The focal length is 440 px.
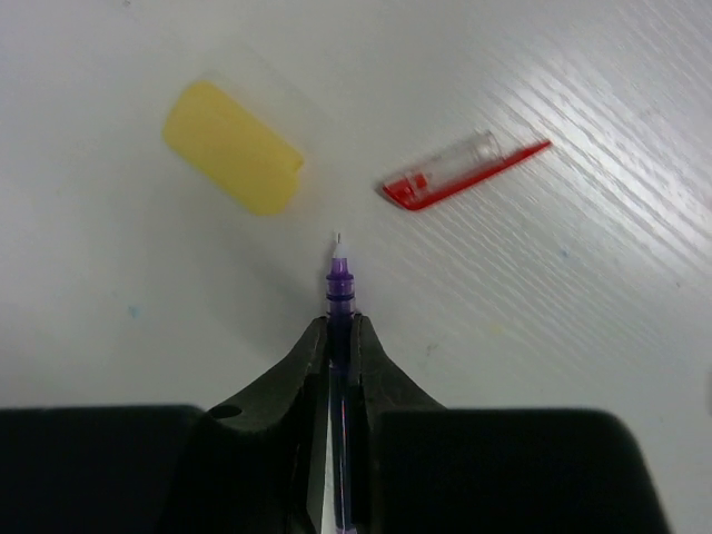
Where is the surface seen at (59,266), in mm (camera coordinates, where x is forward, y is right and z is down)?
(153, -105, -1)

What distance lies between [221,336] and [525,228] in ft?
0.357

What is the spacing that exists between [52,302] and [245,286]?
0.072m

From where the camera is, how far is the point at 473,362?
15.1cm

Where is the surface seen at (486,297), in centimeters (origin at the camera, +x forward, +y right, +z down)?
(14.5, 4.2, 0.9)

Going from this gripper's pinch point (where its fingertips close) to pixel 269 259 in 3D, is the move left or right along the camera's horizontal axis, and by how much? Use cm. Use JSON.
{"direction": "left", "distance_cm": 2.4}

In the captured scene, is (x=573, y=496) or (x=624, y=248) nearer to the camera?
(x=573, y=496)

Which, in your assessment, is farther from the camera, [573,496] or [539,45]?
[539,45]

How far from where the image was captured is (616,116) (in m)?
0.130

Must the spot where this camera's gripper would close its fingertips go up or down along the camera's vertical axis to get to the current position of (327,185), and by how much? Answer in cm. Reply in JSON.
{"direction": "up", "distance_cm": 4.6}

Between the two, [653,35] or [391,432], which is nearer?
[391,432]

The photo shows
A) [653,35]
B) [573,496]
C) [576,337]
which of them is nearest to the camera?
[573,496]

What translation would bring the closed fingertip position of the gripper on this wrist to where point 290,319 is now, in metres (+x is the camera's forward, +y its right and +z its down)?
(0.002, -0.018, -0.002)

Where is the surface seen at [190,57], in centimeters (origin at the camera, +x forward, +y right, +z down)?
(13.4, -5.2, -6.6)

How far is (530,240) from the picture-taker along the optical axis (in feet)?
0.459

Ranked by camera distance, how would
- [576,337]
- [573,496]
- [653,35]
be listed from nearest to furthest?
[573,496] → [653,35] → [576,337]

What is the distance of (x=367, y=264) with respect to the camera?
0.145 metres

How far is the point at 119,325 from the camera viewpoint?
157 millimetres

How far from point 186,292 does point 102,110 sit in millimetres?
64

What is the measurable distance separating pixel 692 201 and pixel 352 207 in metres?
0.105

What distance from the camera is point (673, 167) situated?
0.132 meters

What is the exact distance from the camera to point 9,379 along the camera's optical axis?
0.165 meters

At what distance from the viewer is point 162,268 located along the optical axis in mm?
151

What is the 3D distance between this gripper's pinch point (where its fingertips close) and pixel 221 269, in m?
0.045

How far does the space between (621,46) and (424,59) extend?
56mm

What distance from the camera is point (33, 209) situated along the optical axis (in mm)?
149
